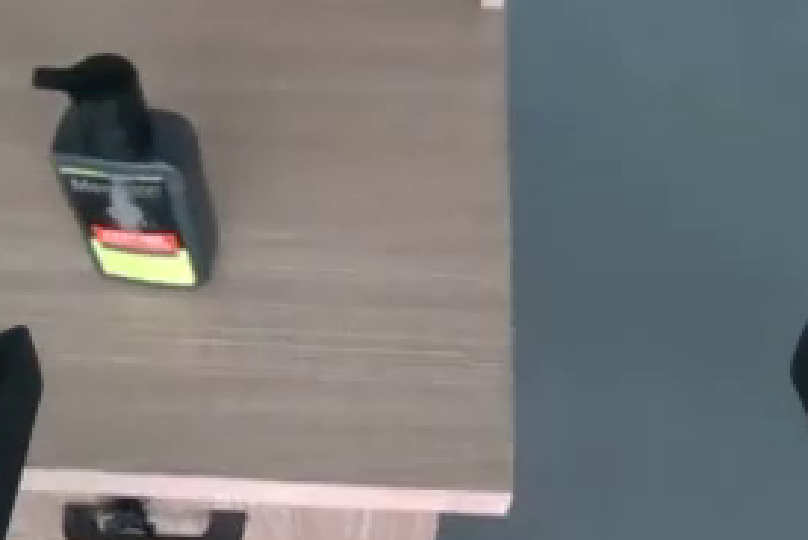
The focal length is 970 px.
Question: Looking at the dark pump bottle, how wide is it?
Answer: Close to 0.067 m.

